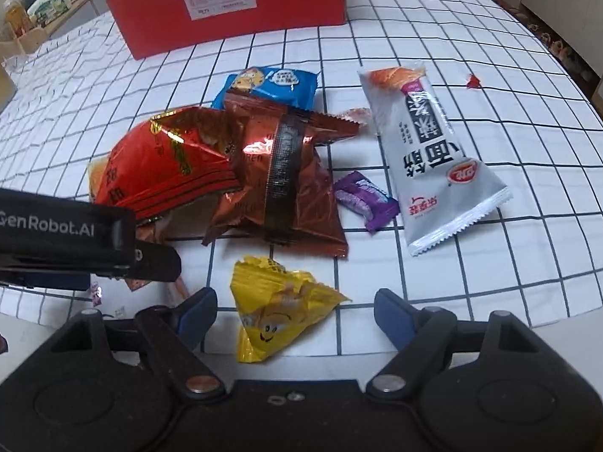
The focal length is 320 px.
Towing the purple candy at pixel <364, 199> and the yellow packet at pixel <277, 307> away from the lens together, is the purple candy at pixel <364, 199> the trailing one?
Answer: No
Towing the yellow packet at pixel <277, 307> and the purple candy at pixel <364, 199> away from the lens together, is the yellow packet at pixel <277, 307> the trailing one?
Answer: Yes
